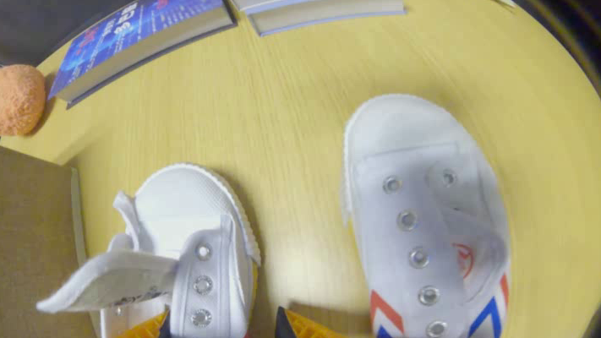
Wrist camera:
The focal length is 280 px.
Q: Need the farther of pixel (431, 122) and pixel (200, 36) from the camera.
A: Between pixel (431, 122) and pixel (200, 36), the one lying at greater depth is pixel (200, 36).
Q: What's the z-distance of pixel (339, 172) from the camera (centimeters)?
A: Measured from the camera, pixel (339, 172) is 18.5 centimeters away.
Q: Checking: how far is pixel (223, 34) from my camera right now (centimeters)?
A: Pixel (223, 34) appears at a camera distance of 25.5 centimeters.
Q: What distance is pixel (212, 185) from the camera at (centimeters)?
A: From where the picture was taken, pixel (212, 185) is about 15.9 centimeters away.
